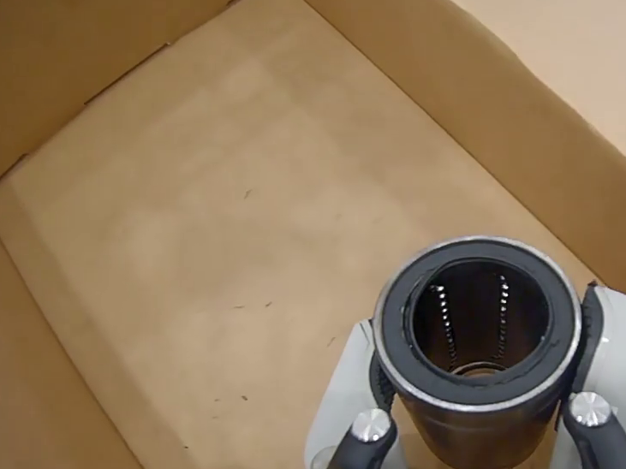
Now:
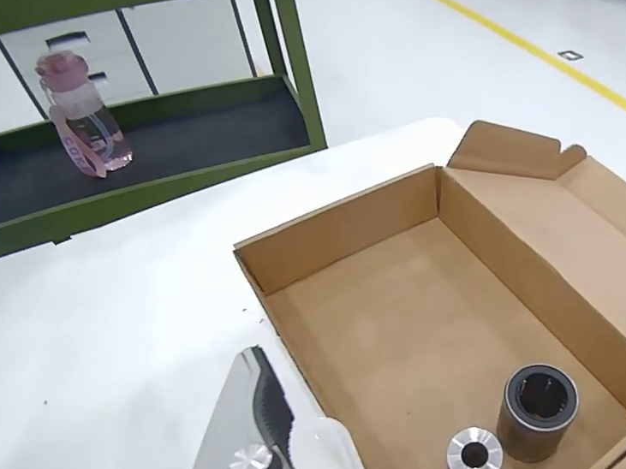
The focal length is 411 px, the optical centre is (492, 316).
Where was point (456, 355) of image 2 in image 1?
[331, 268]
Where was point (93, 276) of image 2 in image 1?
out of view
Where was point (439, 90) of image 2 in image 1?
out of view
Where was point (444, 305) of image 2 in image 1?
[300, 162]
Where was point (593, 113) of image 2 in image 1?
out of view
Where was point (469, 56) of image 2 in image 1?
out of view
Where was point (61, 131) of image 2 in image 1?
out of view
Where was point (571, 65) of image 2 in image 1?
out of view
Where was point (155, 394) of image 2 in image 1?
out of view
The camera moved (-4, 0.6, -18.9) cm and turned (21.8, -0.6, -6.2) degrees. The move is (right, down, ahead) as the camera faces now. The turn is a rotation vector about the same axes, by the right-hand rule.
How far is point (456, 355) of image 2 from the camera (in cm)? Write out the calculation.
In image 1: (331, 268)
Lens distortion: small
Corrected for the turn = (331, 268) rotated by (-21.8, 0.6, 6.2) degrees = (330, 409)
Disparity in x = 330 - 456 = -126 px
Pixels from centre = 330 - 492 = -162 px
Depth = (focal length · move right - pixels from centre · move ahead) / disparity = (411 · (-4) - (-162) · (-18.9)) / (-126) = (-1644 - 3061.8) / (-126) = -4705.8 / (-126) = 37.3 cm
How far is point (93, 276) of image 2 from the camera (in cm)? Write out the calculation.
In image 1: out of view, so can't triangulate
Depth ≈ 40.6 cm
